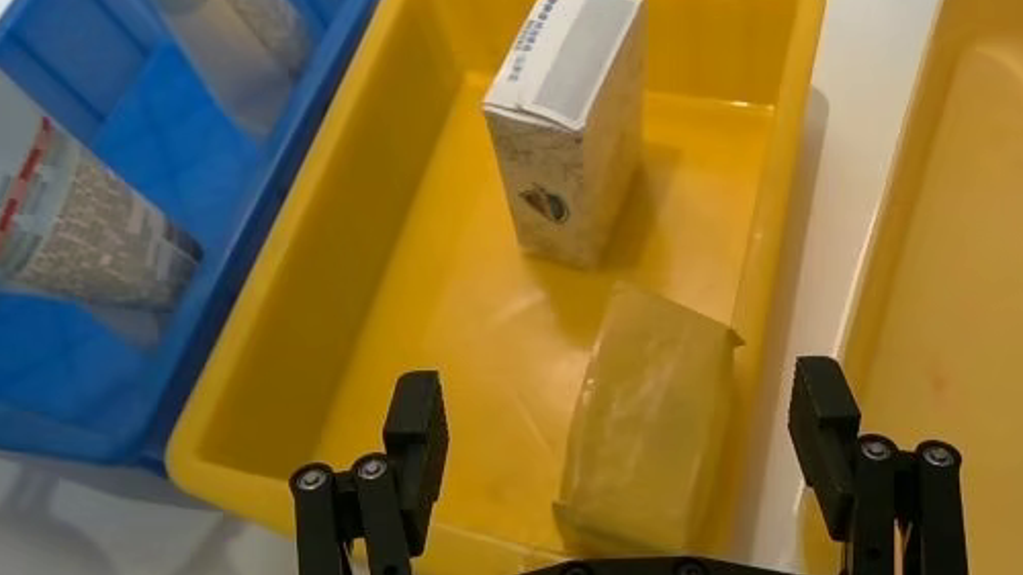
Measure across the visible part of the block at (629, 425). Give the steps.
Physical size: about 3.9 cm
Opposite edges: (573, 409), (720, 453)
Size in pixels = sqrt((720 - 573)^2 + (453 - 409)^2) = 153 px
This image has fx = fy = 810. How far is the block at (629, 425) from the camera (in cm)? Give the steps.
Depth = focal length * physical size / size in pixels = 810 * 3.9 / 153 = 20.6 cm
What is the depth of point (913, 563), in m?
0.142
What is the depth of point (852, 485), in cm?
15.2
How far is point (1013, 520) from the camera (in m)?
0.289
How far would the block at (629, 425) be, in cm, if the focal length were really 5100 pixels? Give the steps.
Depth = focal length * physical size / size in pixels = 5100 * 3.9 / 153 = 130.0 cm
